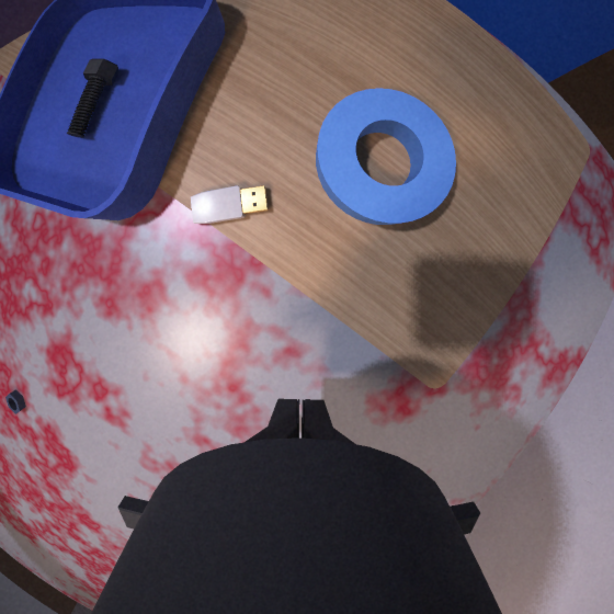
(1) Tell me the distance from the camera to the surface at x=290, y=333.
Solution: 164 millimetres
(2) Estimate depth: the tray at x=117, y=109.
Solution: 133 millimetres
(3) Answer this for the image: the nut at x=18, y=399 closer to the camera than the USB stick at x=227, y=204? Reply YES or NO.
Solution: NO
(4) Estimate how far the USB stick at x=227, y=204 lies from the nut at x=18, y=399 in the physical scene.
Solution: 220 millimetres
